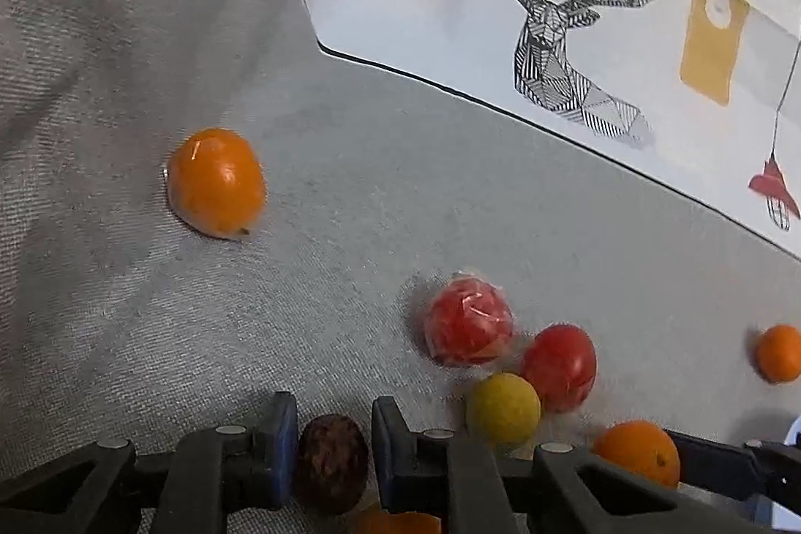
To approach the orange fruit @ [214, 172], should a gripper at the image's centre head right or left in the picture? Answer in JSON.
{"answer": "left"}
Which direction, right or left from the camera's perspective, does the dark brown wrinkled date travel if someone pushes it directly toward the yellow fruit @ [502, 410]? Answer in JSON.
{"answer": "right"}
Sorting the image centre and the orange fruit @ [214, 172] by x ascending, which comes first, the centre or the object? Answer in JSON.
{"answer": "the object"}
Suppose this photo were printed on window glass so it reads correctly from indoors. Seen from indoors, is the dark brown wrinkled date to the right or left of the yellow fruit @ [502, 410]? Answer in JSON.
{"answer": "left"}
